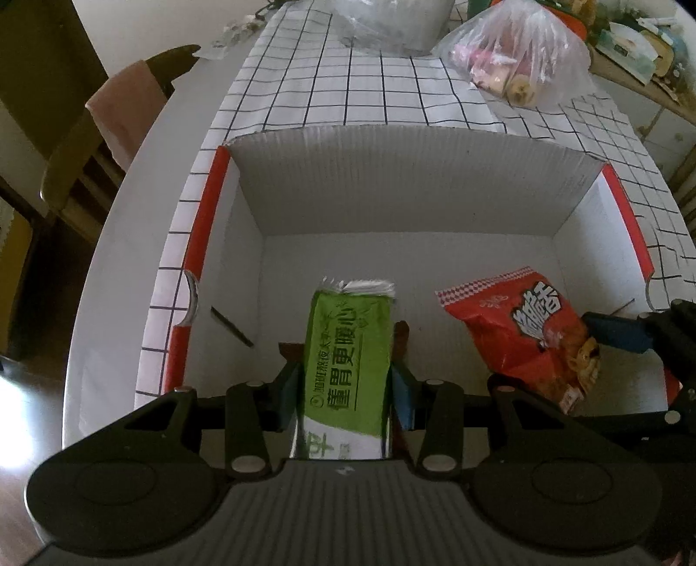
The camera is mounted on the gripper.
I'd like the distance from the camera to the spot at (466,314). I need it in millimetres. That's 164 millimetres.
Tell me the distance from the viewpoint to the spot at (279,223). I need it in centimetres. Close to 26.4 centimetres.
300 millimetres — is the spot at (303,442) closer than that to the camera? yes
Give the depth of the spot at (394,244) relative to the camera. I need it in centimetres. Somewhere near 27.3 centimetres.
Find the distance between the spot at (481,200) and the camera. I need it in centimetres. Somewhere near 23.4 centimetres.
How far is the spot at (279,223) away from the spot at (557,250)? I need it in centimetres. 25.8 centimetres
